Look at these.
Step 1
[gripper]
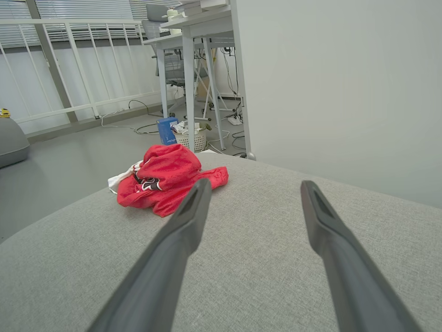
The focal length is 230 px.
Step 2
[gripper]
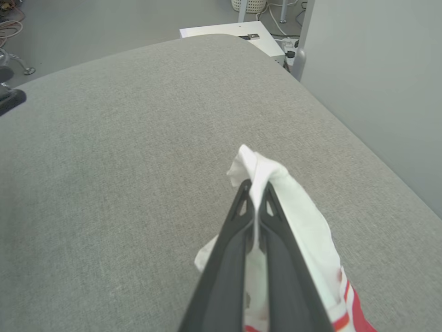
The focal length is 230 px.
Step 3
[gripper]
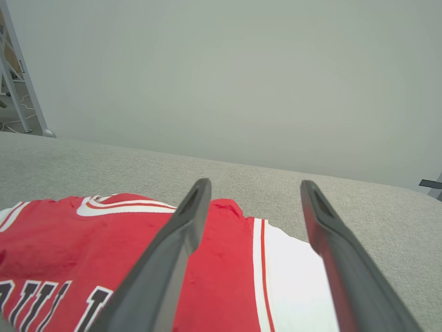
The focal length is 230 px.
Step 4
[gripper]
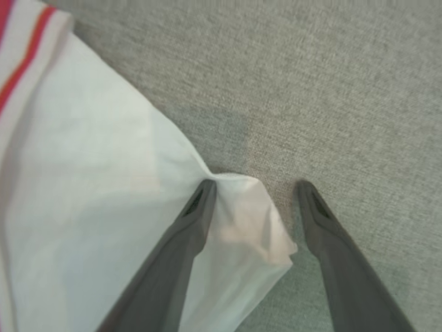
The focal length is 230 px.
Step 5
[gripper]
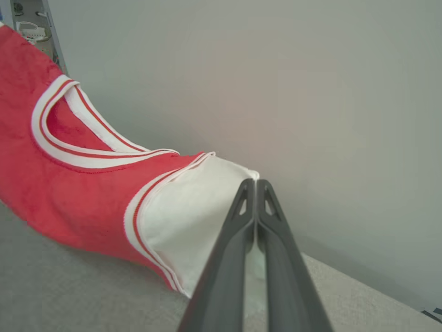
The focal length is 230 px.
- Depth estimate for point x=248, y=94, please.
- ~1.3 feet.
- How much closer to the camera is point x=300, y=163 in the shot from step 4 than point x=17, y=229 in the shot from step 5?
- 0.6 feet.
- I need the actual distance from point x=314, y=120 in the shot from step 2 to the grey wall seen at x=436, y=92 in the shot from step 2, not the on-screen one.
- ~0.8 feet.
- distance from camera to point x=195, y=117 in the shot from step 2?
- ~1.1 feet.
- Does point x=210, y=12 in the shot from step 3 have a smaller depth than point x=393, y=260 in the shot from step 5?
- Nope.
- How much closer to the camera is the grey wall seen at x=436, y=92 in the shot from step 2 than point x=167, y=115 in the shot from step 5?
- 0.7 feet.
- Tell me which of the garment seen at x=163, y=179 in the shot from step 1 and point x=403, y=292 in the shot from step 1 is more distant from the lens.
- The garment seen at x=163, y=179 in the shot from step 1.
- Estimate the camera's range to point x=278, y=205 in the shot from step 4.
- ~0.3 feet.
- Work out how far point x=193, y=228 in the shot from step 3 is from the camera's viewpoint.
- ~0.3 feet.
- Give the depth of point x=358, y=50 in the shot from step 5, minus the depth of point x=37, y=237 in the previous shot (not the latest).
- 0.6 feet.
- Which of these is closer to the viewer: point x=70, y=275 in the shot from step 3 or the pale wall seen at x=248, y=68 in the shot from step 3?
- Point x=70, y=275 in the shot from step 3.
